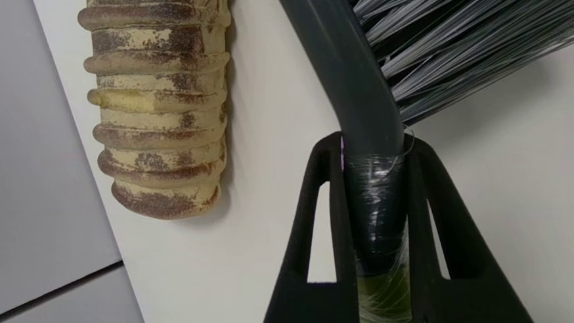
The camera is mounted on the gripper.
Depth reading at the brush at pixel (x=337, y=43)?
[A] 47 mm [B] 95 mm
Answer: B
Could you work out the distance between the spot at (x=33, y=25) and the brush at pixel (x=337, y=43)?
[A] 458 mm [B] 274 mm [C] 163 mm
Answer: B
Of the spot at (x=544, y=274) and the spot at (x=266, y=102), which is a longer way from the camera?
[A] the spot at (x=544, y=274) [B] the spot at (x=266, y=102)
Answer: B
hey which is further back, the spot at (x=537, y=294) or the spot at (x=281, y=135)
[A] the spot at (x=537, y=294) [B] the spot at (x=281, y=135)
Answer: B
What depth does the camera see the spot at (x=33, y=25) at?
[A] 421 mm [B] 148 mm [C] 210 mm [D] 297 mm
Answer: D
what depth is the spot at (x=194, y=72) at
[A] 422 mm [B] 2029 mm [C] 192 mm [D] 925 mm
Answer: C
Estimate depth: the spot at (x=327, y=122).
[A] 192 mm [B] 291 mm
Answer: A
